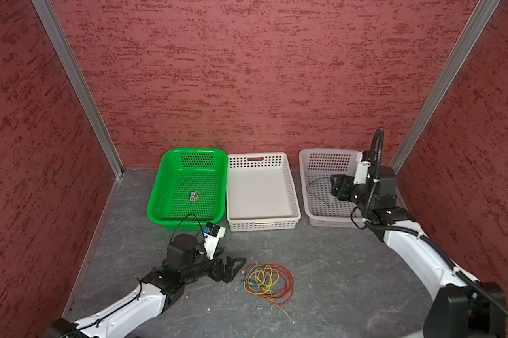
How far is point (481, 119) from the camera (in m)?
0.824
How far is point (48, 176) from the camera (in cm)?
82.4
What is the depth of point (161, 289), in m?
0.610
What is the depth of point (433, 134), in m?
1.040
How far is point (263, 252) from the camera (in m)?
0.993
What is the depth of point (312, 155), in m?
1.195
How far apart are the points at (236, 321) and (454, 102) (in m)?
0.985
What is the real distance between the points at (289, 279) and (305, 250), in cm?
12.8
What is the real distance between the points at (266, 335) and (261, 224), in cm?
35.9
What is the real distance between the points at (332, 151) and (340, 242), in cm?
39.5
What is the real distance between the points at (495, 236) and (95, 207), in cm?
129.0
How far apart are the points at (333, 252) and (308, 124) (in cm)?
48.7
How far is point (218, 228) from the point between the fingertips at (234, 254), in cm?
12.3
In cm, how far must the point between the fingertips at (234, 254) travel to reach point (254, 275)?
12.9
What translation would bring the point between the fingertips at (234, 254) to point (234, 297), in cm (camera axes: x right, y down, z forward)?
-0.2, 14.1, 5.0
